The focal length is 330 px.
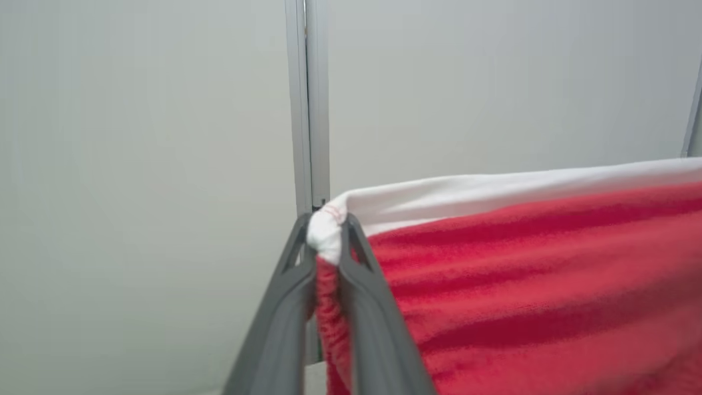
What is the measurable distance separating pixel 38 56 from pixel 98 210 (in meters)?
0.247

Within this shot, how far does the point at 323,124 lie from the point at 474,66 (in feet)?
1.076

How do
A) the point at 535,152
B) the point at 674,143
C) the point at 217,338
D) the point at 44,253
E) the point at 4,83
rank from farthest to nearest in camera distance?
the point at 674,143, the point at 535,152, the point at 217,338, the point at 44,253, the point at 4,83

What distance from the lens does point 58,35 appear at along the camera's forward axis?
0.448 metres

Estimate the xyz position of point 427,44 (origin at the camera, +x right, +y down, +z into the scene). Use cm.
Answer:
(14.3, -28.9, 62.1)

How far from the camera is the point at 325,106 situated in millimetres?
591

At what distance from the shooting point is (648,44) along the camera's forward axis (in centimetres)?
77.2

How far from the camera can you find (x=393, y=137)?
2.105ft

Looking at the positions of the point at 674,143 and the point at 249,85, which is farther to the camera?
the point at 674,143

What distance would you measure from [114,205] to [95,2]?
314 mm

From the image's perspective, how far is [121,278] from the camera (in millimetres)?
543

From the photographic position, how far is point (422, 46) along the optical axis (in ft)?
2.031

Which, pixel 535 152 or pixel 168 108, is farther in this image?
pixel 535 152

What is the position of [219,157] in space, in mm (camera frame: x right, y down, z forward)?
(-228, -68, 553)

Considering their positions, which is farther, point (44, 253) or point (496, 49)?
point (496, 49)

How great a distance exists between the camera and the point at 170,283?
1.872 feet

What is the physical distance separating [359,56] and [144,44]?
0.352 m

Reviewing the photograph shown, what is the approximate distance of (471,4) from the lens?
630 mm

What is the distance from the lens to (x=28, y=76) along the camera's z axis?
0.445m

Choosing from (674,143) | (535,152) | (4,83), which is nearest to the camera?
(4,83)

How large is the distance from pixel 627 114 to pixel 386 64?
63.9 centimetres

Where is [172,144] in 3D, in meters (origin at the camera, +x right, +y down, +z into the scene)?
(-0.299, -0.088, 0.526)

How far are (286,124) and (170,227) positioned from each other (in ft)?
0.894
